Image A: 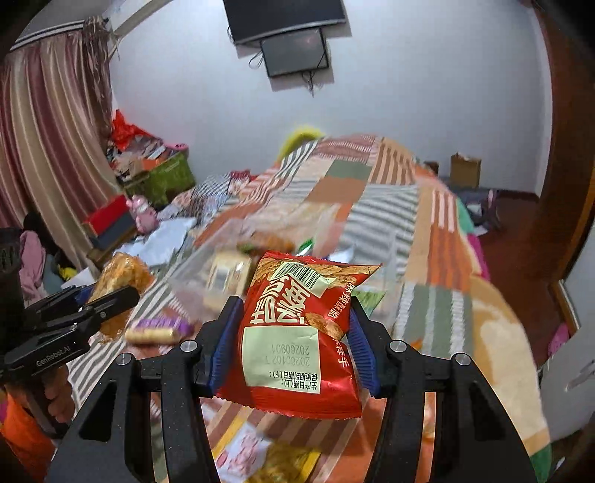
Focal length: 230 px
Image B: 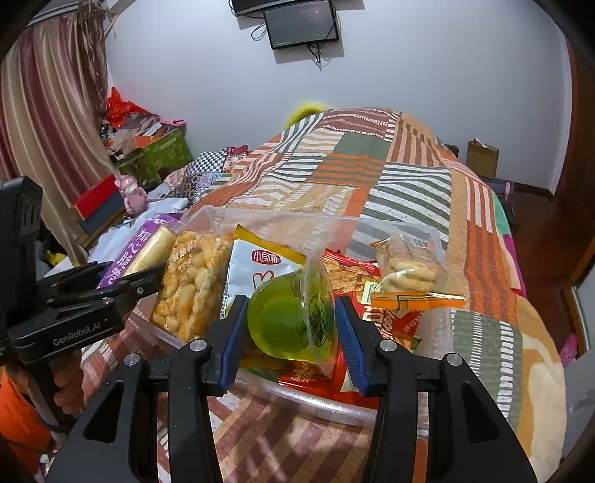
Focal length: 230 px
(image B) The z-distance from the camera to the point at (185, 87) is 123.1 centimeters.
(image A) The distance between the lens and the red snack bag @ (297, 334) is 8.9 centimeters.
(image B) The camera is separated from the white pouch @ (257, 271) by 13.5 centimeters.
